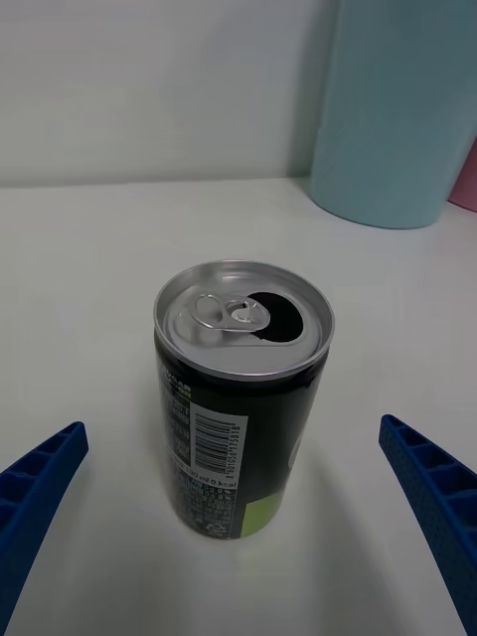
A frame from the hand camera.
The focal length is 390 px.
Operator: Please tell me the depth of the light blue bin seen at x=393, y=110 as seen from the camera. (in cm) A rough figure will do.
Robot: 33 cm.
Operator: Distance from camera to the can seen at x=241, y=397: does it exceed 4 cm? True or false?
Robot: True.
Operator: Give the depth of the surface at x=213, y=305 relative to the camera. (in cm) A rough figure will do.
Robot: 12 cm.
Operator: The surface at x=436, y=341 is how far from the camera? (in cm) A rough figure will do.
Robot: 26 cm.
